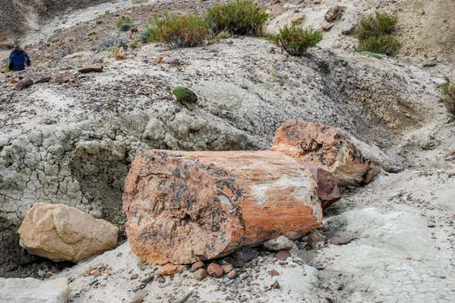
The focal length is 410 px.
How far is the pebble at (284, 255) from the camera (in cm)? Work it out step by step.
Opposite edges: (275, 255), (290, 255)
Real span ~ 13.3 cm
Span in pixels = 290 - 275 = 15 px
Depth = focal length * real span / span in pixels = 410 * 13.3 / 15 = 363.5 cm
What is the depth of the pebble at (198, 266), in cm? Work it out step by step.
Opposite edges: (190, 269), (204, 263)
Real span ~ 13.4 cm
Span in pixels = sqrt((204 - 190)**2 + (269 - 263)**2) = 15 px
Depth = focal length * real span / span in pixels = 410 * 13.4 / 15 = 366.3 cm
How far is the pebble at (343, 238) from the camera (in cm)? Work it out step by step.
Opposite edges: (329, 238), (353, 238)
Real span ~ 23.6 cm
Span in pixels = 353 - 329 = 24 px
Depth = focal length * real span / span in pixels = 410 * 23.6 / 24 = 403.2 cm
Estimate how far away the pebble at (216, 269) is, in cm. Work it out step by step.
Opposite edges: (206, 270), (223, 270)
Real span ~ 14.0 cm
Span in pixels = 223 - 206 = 17 px
Depth = focal length * real span / span in pixels = 410 * 14.0 / 17 = 337.6 cm
